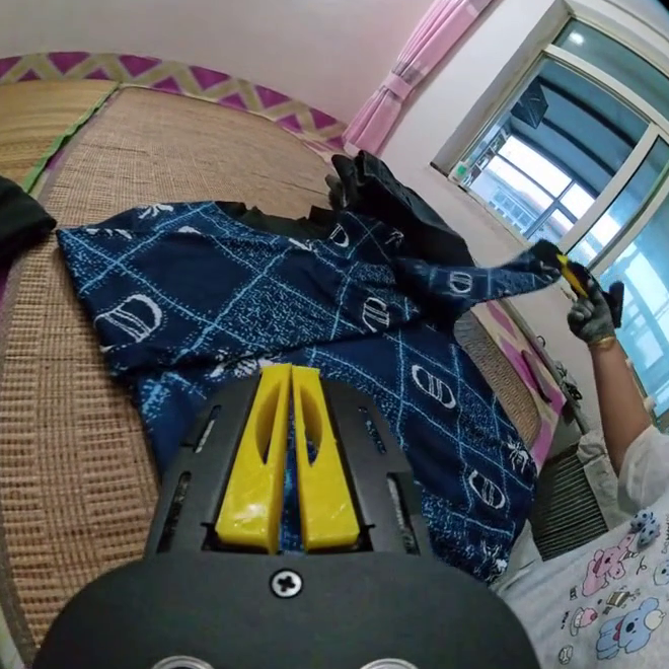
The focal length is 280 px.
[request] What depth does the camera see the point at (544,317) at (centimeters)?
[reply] Roughly 118.1 cm.
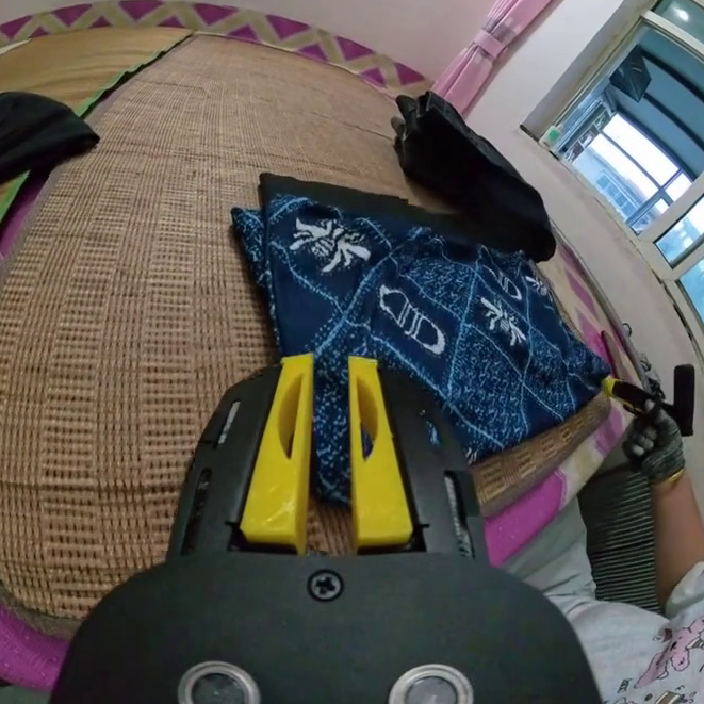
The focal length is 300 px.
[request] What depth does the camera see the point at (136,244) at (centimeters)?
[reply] Roughly 21.5 cm.
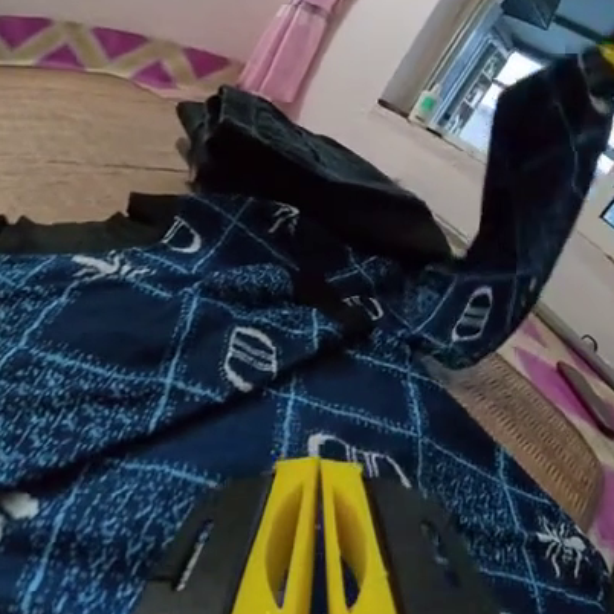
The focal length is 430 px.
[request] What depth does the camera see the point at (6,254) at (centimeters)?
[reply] Roughly 35.0 cm.
